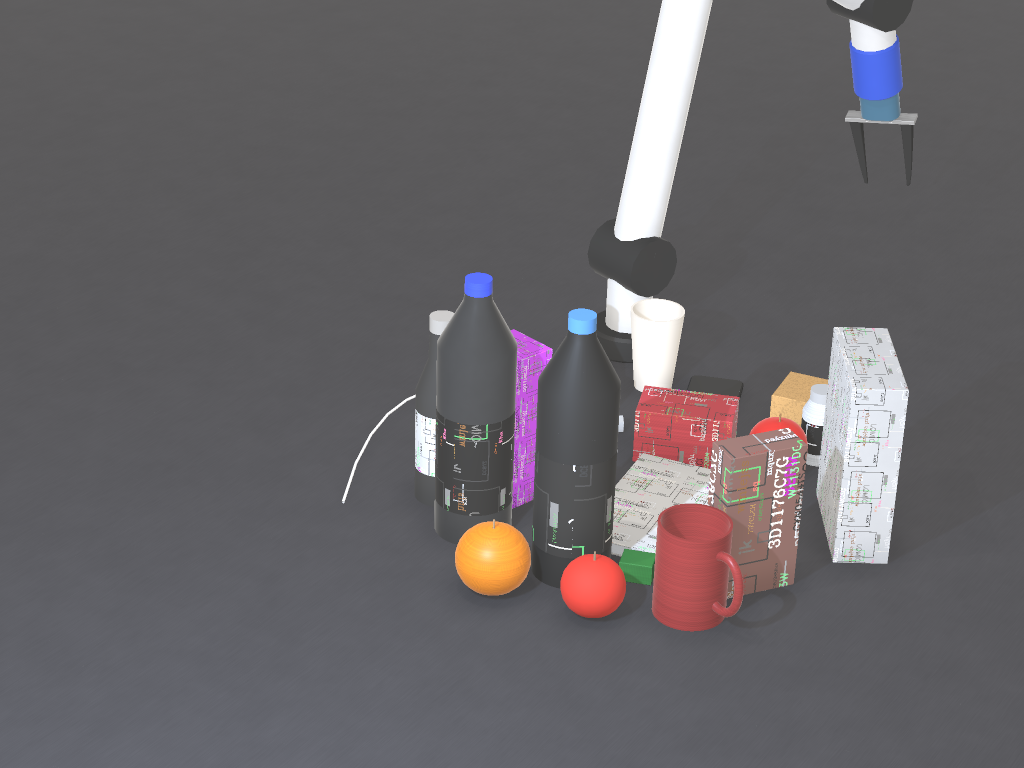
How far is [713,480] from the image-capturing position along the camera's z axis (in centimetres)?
234.1

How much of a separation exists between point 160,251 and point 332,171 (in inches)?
15.63

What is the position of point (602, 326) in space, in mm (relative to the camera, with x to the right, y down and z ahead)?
(120, -76, 2897)

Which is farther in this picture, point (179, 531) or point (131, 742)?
point (179, 531)

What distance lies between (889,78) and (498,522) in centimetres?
100.1

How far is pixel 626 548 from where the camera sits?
2444mm

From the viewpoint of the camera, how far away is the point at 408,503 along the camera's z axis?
2.54 meters

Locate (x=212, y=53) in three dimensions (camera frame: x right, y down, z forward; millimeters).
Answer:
(-540, -596, 3944)

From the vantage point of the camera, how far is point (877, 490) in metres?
2.41

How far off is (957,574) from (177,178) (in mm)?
1504

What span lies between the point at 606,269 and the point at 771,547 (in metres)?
0.60

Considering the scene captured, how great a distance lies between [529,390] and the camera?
248.0 cm

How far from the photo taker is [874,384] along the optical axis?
2361 millimetres

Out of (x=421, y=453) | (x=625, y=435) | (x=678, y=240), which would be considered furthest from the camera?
(x=678, y=240)

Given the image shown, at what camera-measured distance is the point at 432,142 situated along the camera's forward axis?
11.741ft

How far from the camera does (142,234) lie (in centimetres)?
321.1

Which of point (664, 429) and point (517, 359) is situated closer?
point (517, 359)
